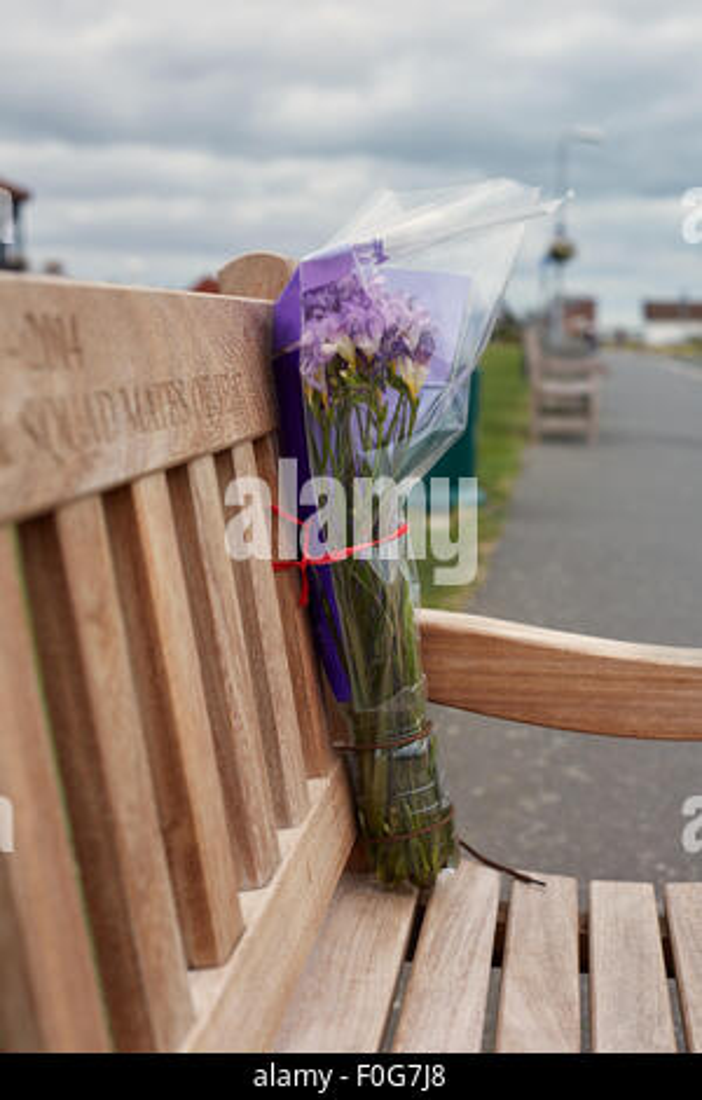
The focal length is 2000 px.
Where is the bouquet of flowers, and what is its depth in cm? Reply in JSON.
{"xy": [366, 455], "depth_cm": 140.1}
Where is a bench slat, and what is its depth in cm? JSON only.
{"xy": [106, 773], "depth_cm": 106.5}
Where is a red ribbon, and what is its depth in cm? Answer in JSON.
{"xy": [328, 555], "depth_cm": 142.0}
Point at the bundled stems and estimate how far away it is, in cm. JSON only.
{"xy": [380, 642], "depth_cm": 145.2}
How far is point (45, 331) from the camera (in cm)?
104.4
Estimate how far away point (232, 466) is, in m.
1.33
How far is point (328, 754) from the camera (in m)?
1.47
